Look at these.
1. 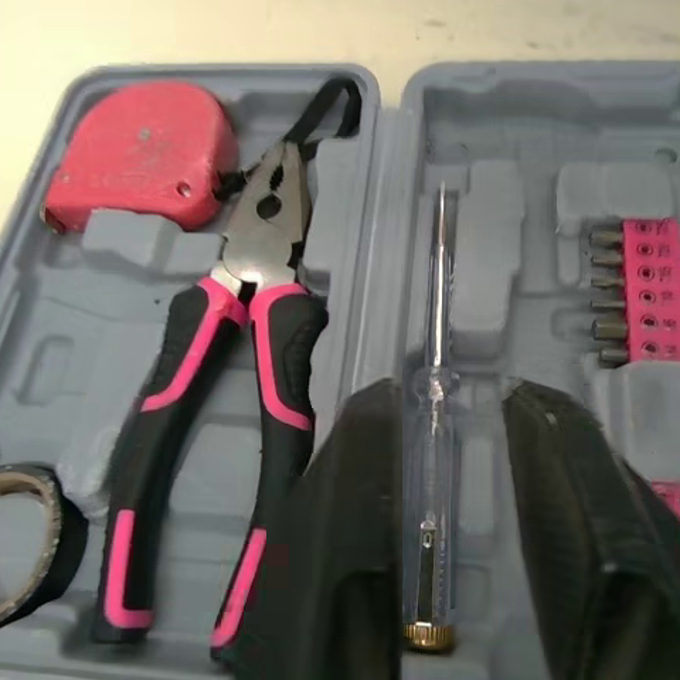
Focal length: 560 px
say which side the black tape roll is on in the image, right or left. left
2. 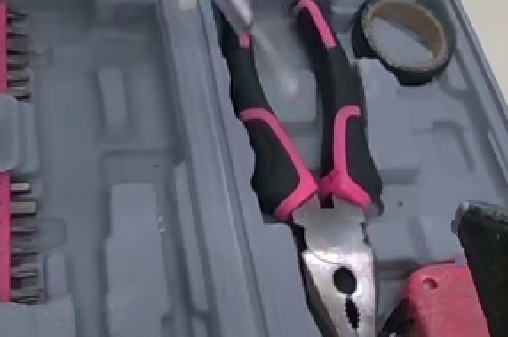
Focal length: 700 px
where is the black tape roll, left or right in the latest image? right
